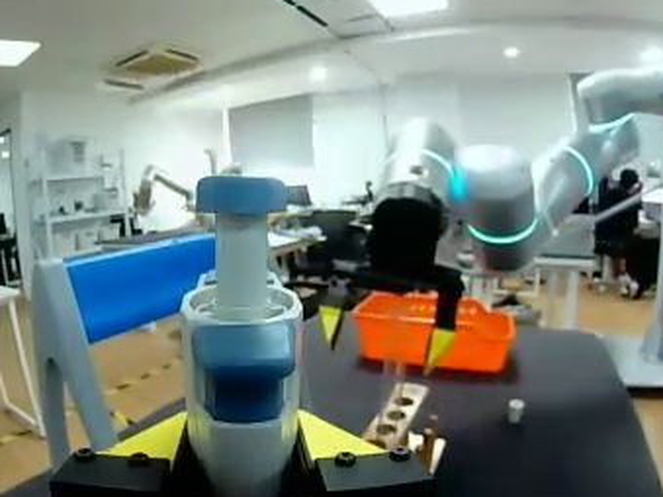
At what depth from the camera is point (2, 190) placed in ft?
14.50

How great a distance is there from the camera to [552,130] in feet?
15.33

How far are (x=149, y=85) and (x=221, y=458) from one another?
5611 millimetres

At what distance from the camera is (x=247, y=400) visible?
0.08 m

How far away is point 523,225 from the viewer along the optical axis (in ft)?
1.67

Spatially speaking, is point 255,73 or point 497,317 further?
point 255,73

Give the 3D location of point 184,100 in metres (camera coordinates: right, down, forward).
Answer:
(-2.037, -2.169, 5.478)

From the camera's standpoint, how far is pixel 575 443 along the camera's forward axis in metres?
0.43

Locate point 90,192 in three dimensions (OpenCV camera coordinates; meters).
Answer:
(-2.893, -0.713, 4.428)

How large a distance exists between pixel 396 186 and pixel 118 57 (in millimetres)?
4273

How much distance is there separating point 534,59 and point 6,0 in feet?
17.03

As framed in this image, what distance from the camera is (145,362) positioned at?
2.50 m

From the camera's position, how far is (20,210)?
3.90 meters

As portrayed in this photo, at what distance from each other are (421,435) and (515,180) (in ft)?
1.11

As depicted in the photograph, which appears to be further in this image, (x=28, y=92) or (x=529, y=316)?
(x=28, y=92)

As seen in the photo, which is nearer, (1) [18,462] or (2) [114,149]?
(1) [18,462]

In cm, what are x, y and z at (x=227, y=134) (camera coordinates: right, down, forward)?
(-162.9, -187.6, 643.4)

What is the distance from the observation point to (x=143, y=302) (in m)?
0.33

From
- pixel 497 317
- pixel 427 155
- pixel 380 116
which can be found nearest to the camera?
pixel 427 155

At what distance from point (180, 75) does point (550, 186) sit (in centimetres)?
505.0

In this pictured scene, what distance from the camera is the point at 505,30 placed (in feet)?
10.87

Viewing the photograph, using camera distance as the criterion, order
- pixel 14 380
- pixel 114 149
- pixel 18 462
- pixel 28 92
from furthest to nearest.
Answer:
pixel 114 149, pixel 28 92, pixel 14 380, pixel 18 462

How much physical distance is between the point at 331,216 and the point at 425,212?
373.0 centimetres
